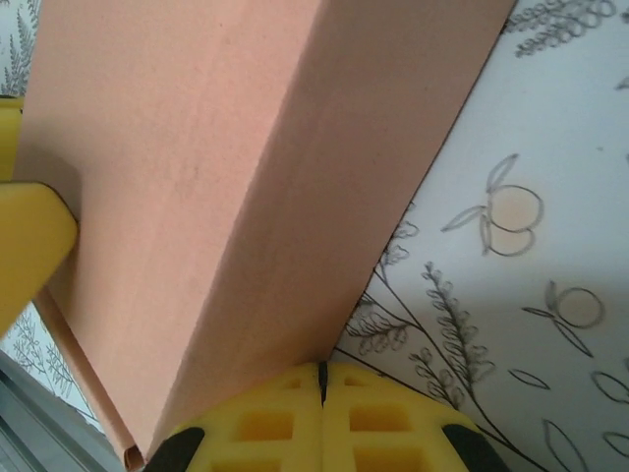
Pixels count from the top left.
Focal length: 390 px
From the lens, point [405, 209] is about 8.4 cm away.
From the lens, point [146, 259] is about 7.3 cm away.
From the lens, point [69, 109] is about 9.5 cm away.
